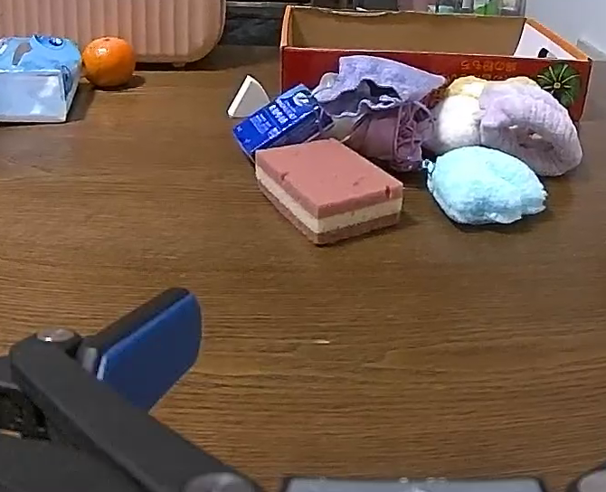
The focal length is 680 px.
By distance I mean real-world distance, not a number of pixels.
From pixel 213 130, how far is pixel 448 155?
0.25m

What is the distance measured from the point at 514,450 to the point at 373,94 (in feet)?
1.00

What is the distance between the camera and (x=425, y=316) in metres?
0.40

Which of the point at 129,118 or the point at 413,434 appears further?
the point at 129,118

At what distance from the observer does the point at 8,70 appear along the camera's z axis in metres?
0.62

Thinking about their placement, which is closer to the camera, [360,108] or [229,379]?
[229,379]

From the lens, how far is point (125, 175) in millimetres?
556

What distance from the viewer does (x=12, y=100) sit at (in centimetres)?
63.5

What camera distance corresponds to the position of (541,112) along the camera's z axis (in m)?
0.52

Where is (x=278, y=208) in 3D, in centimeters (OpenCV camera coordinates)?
(-1.9, -2.8, 50.9)

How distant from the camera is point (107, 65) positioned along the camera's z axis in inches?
28.94

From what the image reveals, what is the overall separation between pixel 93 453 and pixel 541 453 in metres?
0.27

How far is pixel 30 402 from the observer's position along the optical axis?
0.309ft

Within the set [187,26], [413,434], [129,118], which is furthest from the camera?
[187,26]

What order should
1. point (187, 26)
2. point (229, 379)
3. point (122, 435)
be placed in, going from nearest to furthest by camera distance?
point (122, 435), point (229, 379), point (187, 26)

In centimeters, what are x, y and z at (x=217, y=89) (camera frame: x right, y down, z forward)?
(-10.1, -17.7, 76.3)

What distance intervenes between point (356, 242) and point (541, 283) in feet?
0.42

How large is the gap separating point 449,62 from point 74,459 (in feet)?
2.13

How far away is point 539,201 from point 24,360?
45.2 centimetres

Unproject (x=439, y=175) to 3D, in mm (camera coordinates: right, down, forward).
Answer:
(102, -53, 498)

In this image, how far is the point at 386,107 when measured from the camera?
19.77 inches

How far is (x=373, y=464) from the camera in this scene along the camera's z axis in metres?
0.30

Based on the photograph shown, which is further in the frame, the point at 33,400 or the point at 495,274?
the point at 495,274
